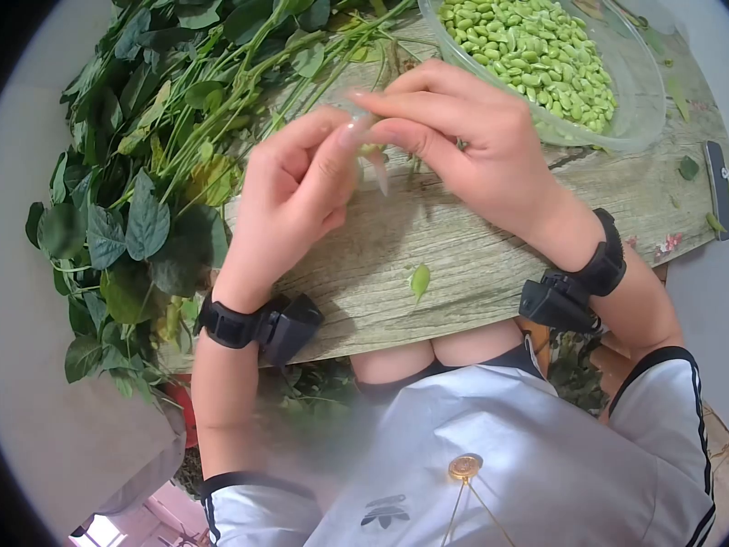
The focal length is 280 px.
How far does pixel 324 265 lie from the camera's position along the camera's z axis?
24.5 cm

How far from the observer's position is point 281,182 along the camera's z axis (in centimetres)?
14.4

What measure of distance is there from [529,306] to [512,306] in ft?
0.074

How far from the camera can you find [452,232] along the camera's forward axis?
21.9 centimetres

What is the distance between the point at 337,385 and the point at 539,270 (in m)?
0.858

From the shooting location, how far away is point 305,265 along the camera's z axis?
0.818 ft

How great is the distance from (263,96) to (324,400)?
933mm

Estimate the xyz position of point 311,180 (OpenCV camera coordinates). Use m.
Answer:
(-0.030, -0.051, 0.146)

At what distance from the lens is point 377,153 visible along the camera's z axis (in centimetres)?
15.7

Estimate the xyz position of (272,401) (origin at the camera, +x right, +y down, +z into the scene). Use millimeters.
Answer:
(-335, 448, 881)

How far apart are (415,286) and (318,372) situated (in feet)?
2.644

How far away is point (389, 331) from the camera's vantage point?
0.241 meters

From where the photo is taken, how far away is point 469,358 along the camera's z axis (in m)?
0.407

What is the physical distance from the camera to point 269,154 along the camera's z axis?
5.37 inches

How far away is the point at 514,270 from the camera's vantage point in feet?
0.701

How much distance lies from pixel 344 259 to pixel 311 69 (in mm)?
183

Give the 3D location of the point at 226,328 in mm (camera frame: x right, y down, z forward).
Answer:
(-103, 41, 188)
